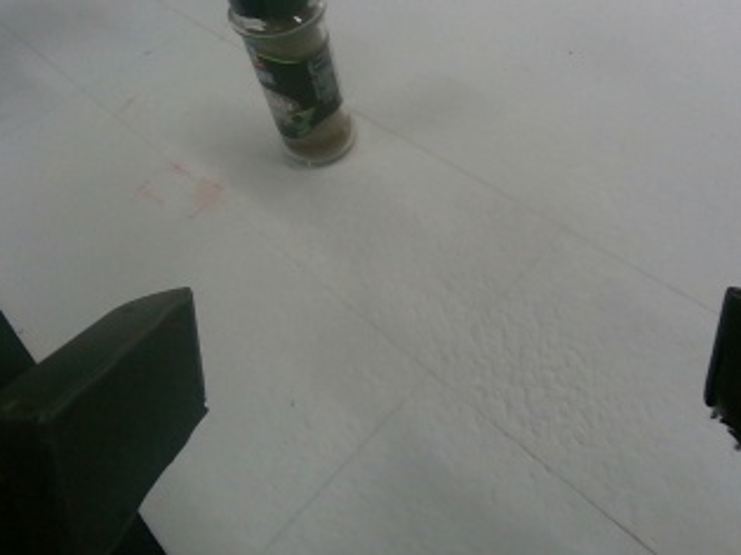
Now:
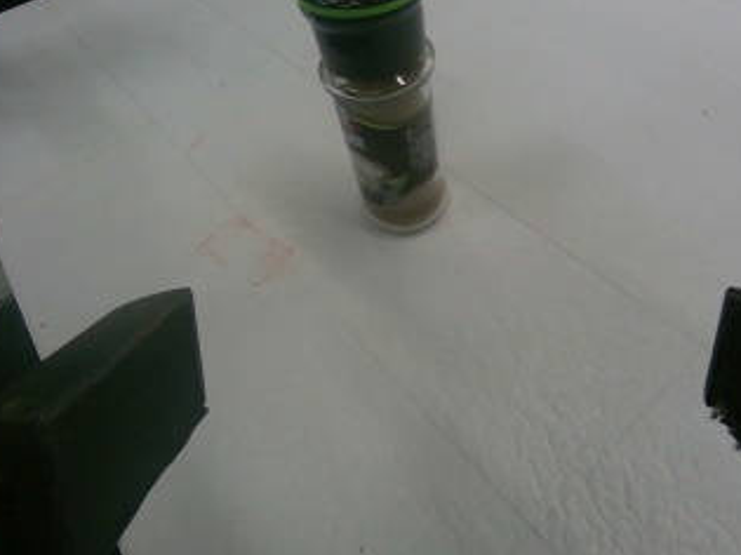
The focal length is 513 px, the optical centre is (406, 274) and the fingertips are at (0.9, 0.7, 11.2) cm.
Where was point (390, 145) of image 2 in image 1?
[295, 78]
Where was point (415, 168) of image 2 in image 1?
[320, 100]
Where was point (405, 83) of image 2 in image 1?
[302, 20]
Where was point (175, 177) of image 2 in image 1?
[108, 135]
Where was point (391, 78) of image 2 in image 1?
[290, 17]
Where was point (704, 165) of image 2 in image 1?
[570, 95]
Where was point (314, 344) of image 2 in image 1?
[245, 258]
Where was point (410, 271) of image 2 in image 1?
[326, 194]
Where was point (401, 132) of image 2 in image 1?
[303, 66]
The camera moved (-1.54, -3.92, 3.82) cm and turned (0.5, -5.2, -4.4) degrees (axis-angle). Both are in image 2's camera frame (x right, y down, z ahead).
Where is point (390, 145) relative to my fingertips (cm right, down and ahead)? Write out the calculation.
In image 1: (295, 78)
Lens distortion: small
With the camera's turn undone = (295, 78) rotated by (-0.5, 5.2, 4.4) degrees = (358, 80)
Shift in y = 80 - 145 = -65 px
Pixels from centre = 80 - 274 = -194 px
Depth = (focal length · move down - pixels from centre · move ahead) / shift = (513 · (-3.92) - (-194) · 3.82) / (-65) = (-2010.96 - (-741.08)) / (-65) = -1269.88 / (-65) = 19.5 cm
Right of the camera = (x - centre x) · depth / focal length = (390 - 406) · 19.5 / 513 = -0.6 cm
Down from the camera = (y - centre y) · depth / focal length = (145 - 274) · 19.5 / 513 = -4.9 cm
Offset = (right, down, depth) - fingertips = (-0.6, -4.9, 19.5) - (0.9, 0.7, 11.2) = (-1.5, -5.6, 8.3) cm
Is that point where the fingertips would close? no
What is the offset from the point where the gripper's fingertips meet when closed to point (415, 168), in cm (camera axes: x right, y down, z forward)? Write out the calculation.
In image 1: (320, 100)
Lens distortion: small
With the camera's turn undone = (320, 100) rotated by (-0.5, 5.2, 4.4) degrees = (381, 102)
Shift in y = 102 - 168 = -66 px
Pixels from centre = 102 - 274 = -172 px
Depth = (focal length · move down - pixels from centre · move ahead) / shift = (513 · (-3.92) - (-172) · 3.82) / (-66) = (-2010.96 - (-657.04)) / (-66) = -1353.92 / (-66) = 20.5 cm
Right of the camera = (x - centre x) · depth / focal length = (415 - 406) · 20.5 / 513 = 0.4 cm
Down from the camera = (y - centre y) · depth / focal length = (168 - 274) · 20.5 / 513 = -4.2 cm
Offset = (right, down, depth) - fingertips = (0.4, -4.2, 20.5) - (0.9, 0.7, 11.2) = (-0.5, -4.9, 9.3) cm
Is that point where the fingertips would close? no
